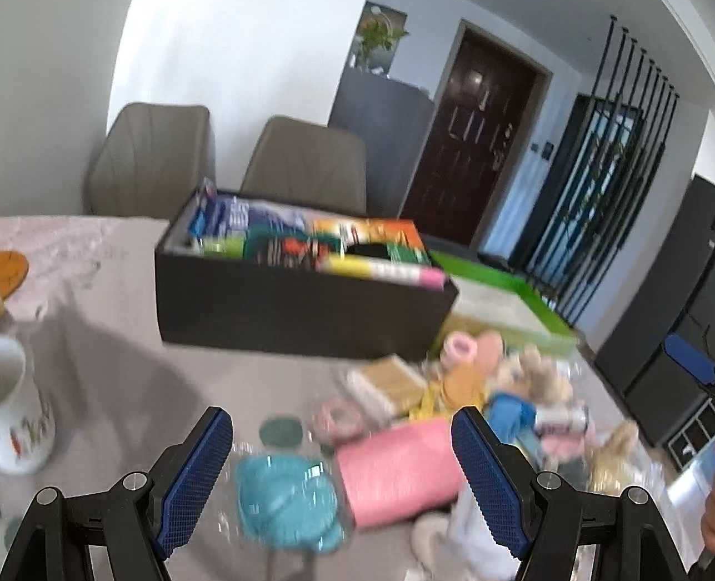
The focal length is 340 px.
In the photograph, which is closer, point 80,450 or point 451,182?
point 80,450

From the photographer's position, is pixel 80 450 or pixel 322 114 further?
pixel 322 114

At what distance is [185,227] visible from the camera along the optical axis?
32.8cm

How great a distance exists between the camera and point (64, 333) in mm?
272

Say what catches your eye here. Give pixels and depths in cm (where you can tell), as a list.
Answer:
- black box (303, 315): 34.3 cm
- cotton swab pack (386, 387): 34.1 cm
- teal packet (286, 501): 21.2 cm
- white mug (0, 404)

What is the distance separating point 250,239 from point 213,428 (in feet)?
0.87

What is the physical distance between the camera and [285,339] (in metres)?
0.35

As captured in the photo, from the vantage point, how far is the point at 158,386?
0.28 meters

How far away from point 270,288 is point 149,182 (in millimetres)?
1028

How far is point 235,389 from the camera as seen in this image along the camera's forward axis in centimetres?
30.7

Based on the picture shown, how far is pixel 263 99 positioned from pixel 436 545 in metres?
1.39

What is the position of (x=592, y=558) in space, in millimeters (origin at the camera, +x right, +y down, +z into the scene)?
(259, 276, 214)

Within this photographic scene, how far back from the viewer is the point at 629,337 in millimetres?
1976

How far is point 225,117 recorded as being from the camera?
1147 millimetres

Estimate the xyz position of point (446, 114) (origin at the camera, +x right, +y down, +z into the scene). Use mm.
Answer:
(840, -1666, 2849)

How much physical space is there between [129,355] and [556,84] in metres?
3.91

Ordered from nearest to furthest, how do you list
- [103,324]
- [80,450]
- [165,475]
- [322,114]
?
[165,475] < [80,450] < [103,324] < [322,114]

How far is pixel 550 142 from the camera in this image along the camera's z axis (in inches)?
115.55
